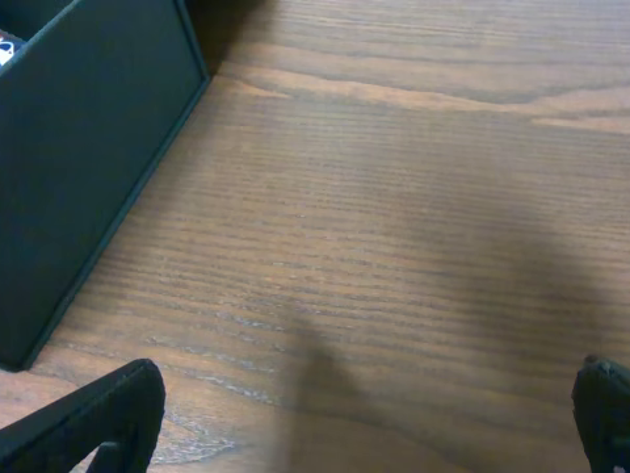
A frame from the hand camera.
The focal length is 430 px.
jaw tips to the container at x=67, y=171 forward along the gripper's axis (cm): 8.8
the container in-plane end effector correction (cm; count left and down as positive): 11.7, -2.5
